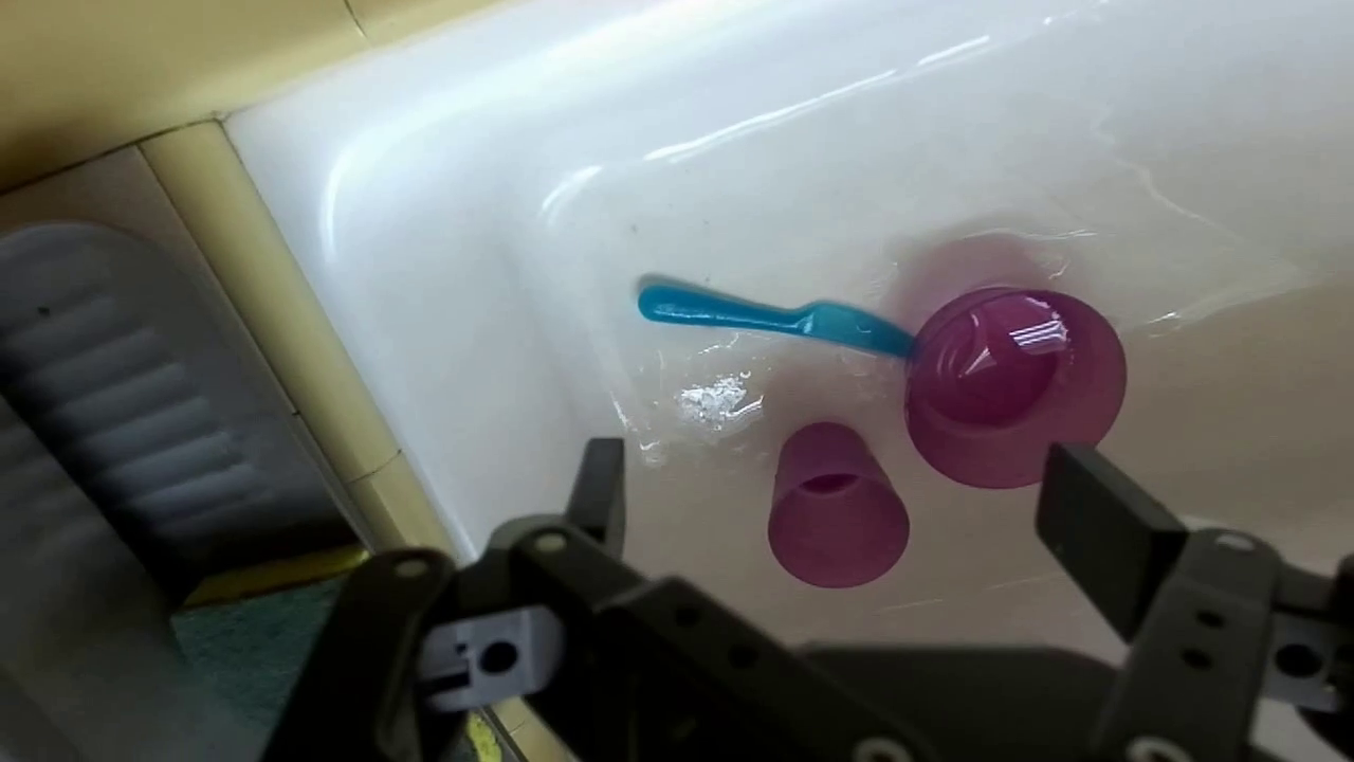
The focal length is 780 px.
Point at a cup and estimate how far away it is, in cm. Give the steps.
Location: (839, 519)
Opposite edges: (784, 442), (871, 581)
Span in the image = sqrt((871 - 784)**2 + (581 - 442)**2) = 164 px
True span ~ 9.8 cm
Depth = focal length * true span / span in the image = 780 * 9.8 / 164 = 46.6 cm
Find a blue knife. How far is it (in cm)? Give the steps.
Location: (772, 313)
Opposite edges: (637, 295), (913, 338)
Span in the image = sqrt((913 - 637)**2 + (338 - 295)**2) = 279 px
True span ~ 16.6 cm
Depth = focal length * true span / span in the image = 780 * 16.6 / 279 = 46.4 cm
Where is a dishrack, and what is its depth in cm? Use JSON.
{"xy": [117, 361], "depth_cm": 24.9}
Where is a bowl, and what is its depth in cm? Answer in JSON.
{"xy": [1014, 393], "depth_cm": 47.3}
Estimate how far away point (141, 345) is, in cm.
24.5
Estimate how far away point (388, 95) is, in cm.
27.7
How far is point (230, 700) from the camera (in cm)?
28.0
